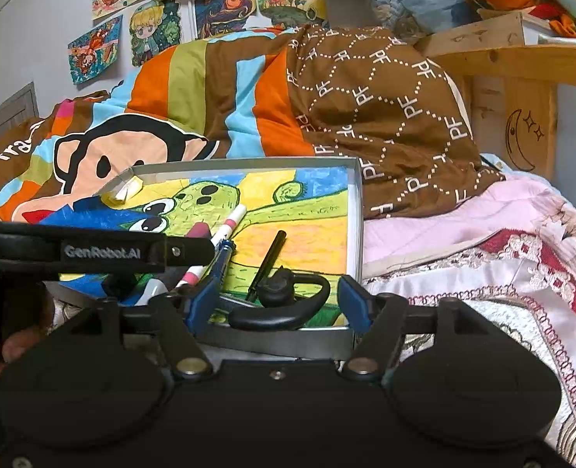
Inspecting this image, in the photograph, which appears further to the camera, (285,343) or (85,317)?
(285,343)

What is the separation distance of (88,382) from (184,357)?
2.4 cm

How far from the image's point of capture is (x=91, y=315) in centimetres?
7.6

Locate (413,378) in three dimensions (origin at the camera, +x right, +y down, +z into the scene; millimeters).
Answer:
(26, 30, 51)

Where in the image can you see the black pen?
[266,266]

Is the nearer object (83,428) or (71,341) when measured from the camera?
(83,428)

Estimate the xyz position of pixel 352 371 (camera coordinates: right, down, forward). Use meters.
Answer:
(0.014, 0.030, 0.057)

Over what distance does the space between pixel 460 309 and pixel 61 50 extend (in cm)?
252.4

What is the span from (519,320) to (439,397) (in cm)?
13.5

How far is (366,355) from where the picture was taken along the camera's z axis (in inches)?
2.49

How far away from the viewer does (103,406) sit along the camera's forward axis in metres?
0.039

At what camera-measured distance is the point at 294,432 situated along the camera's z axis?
4.1cm

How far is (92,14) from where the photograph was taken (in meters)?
1.207

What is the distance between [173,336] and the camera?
0.228ft

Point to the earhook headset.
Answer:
[282,308]

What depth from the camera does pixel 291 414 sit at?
46mm

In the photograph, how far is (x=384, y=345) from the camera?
0.221ft

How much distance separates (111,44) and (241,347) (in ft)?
6.897

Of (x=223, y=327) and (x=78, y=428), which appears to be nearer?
(x=78, y=428)
